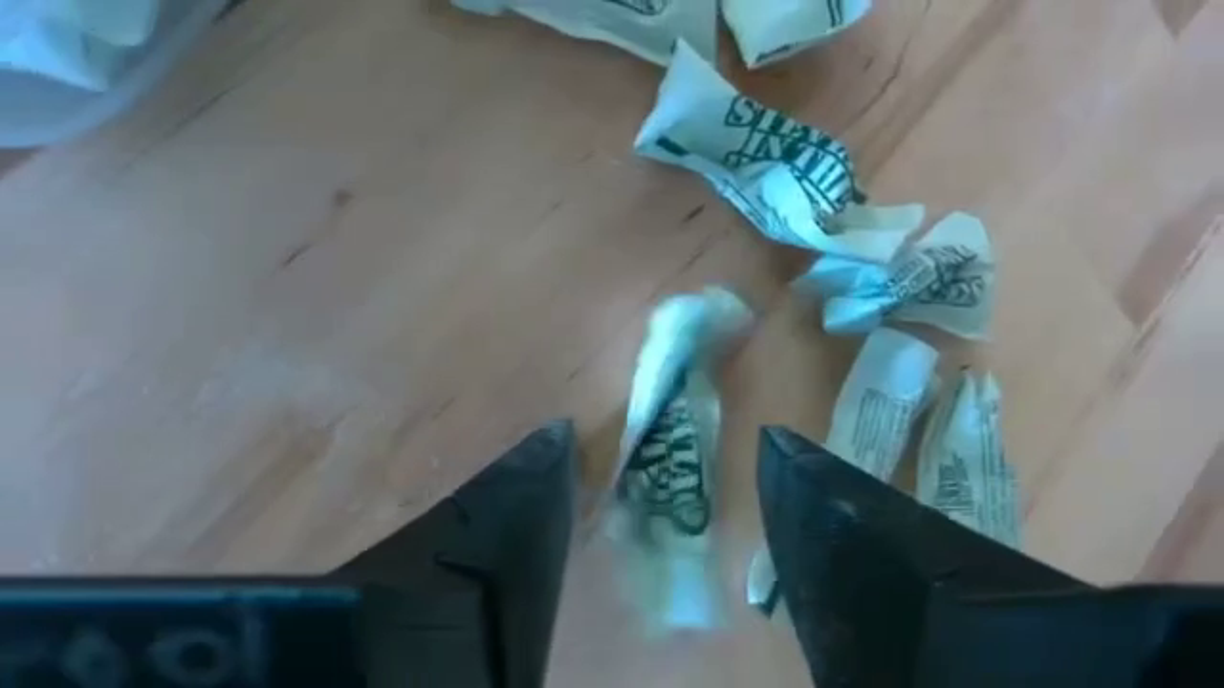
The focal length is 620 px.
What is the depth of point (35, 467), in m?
0.09
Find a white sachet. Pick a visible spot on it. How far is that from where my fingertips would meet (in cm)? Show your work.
Where the fingertips would meet: pixel (673, 459), depth: about 11.0 cm
White sachet: pixel (771, 161), depth: about 10.9 cm
Forward = object depth - fingertip depth = 10.9 - 11.0 = -0.1 cm
Right of the fingertips: about 1.7 cm
Down from the fingertips: about -5.3 cm
Total distance = sqrt(forward^2 + right^2 + down^2) = sqrt((-0.1)^2 + 1.7^2 + (-5.3)^2) = 5.6 cm
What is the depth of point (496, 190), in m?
0.10
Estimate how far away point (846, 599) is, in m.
0.08
